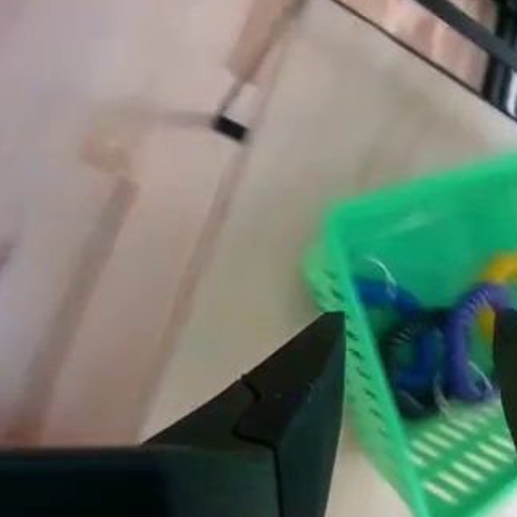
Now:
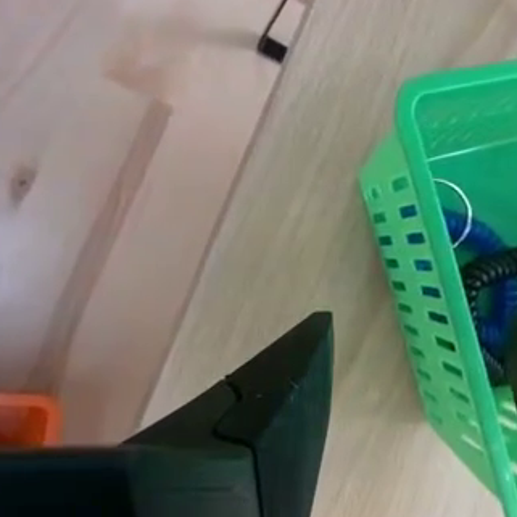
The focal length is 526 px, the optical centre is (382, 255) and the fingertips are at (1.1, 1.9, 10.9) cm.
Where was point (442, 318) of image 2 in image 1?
[365, 374]
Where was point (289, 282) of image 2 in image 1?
[249, 340]
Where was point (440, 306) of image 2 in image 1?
[363, 366]
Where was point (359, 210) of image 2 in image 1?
[306, 282]
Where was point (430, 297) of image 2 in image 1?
[356, 358]
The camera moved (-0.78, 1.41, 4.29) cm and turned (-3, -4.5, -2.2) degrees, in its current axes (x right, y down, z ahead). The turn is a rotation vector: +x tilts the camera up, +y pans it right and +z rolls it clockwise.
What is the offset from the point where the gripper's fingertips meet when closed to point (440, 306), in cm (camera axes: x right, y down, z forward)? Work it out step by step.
Match in image 1: (363, 366)
Lens distortion: small
Without the rotation = (363, 366) rotated by (3, 4.5, 2.2) degrees = (401, 337)
Parallax in x = 401 - 440 = -39 px
Pixels from centre = 401 - 382 = 19 px
Depth = (focal length * move right - pixels from centre * move ahead) / parallax = (526 * (-0.78) - 19 * 4.29) / (-39) = (-410.28 - 81.51) / (-39) = -491.79 / (-39) = 12.6 cm
Right of the camera = (x - centre x) * depth / focal length = (440 - 382) * 12.6 / 526 = 1.4 cm
Down from the camera = (y - centre y) * depth / focal length = (306 - 255) * 12.6 / 526 = 1.2 cm
Offset = (right, down, depth) - fingertips = (1.4, 1.2, 12.6) - (1.1, 1.9, 10.9) = (0.3, -0.7, 1.7) cm
Is that point where the fingertips would close? no
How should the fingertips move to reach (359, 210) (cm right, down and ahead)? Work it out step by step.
Match in image 1: (306, 282)
Lens distortion: small
Without the rotation = (306, 282) rotated by (3, 4.5, 2.2) degrees = (347, 252)
Parallax in y = 252 - 210 = 42 px
Pixels from centre = 252 - 255 = -3 px
Depth = (focal length * move down - pixels from centre * move ahead) / parallax = (526 * 1.41 - (-3) * 4.29) / 42 = (741.66 - (-12.87)) / 42 = 754.53 / 42 = 18.0 cm
Right of the camera = (x - centre x) * depth / focal length = (359 - 382) * 18.0 / 526 = -0.8 cm
Down from the camera = (y - centre y) * depth / focal length = (210 - 255) * 18.0 / 526 = -1.5 cm
Offset = (right, down, depth) - fingertips = (-0.8, -1.5, 18.0) - (1.1, 1.9, 10.9) = (-1.9, -3.4, 7.1) cm
Is that point where the fingertips would close? no
